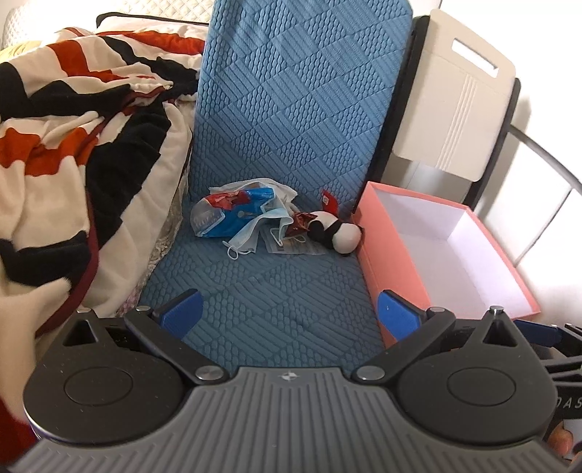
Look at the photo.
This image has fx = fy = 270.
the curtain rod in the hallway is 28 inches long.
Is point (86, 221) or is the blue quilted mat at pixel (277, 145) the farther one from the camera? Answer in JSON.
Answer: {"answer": "blue quilted mat at pixel (277, 145)"}
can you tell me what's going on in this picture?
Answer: a dark gripper reaches over a blue quilted surface with a small pile of items, an open pink box on the right and a patterned blanket on the left.
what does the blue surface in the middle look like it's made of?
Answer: quilted fabric
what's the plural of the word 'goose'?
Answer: geese
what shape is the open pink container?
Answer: rectangular, like a box
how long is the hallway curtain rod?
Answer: 28 inches
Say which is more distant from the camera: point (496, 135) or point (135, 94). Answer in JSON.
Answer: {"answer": "point (496, 135)"}
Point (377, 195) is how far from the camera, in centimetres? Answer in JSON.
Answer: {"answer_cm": 51.2}
